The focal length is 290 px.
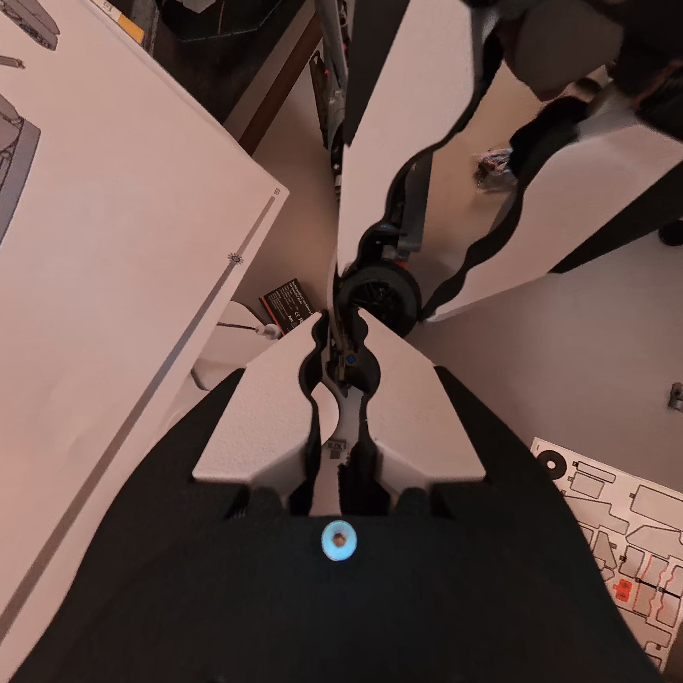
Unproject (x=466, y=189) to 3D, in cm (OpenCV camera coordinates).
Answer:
(11.7, -14.2, 26.8)

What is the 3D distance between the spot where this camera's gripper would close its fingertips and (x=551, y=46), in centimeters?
11.3

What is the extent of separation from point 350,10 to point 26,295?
393mm

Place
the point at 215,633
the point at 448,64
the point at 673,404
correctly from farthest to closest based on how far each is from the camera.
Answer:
the point at 673,404
the point at 448,64
the point at 215,633

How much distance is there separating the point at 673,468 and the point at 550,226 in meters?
0.30

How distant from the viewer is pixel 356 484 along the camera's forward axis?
10.10 inches

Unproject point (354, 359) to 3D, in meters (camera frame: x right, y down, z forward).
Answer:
(0.007, 0.010, 0.149)

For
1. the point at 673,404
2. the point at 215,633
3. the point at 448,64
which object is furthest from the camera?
the point at 673,404

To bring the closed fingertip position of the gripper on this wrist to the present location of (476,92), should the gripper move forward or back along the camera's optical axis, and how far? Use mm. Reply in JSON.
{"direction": "back", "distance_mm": 81}

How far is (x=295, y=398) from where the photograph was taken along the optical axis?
0.272 ft

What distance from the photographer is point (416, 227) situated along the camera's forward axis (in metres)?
0.15

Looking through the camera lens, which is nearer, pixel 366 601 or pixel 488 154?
pixel 366 601

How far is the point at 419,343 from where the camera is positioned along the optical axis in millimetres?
262

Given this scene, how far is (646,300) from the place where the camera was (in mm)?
249

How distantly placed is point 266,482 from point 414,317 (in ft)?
0.34

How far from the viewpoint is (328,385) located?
0.874 feet

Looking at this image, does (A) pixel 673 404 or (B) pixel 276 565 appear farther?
(A) pixel 673 404

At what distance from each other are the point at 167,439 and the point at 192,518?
2.3 centimetres

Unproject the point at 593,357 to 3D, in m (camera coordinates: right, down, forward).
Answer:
(0.219, 0.014, 0.249)

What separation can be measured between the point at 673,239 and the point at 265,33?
416mm

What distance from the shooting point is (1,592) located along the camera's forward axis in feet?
0.16

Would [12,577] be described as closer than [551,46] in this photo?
Yes

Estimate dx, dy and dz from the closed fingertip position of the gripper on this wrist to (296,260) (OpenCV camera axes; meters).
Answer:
(-0.043, -0.062, 0.124)

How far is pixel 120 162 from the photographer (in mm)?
105

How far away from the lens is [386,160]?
91 millimetres

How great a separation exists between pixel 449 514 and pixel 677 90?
0.336ft

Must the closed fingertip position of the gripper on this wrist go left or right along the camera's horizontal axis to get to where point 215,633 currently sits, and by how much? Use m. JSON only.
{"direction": "left", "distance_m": 0.018}
